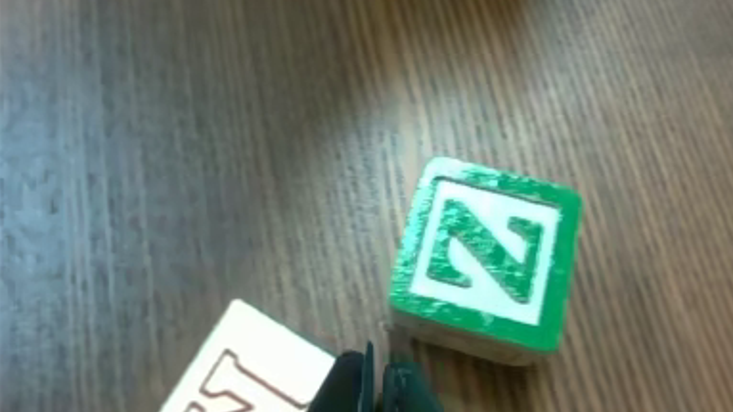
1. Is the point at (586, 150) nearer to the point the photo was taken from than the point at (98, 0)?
Yes
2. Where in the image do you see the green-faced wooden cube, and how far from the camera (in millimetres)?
(481, 263), 111 mm
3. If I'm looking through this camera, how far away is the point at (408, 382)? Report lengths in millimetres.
82 mm
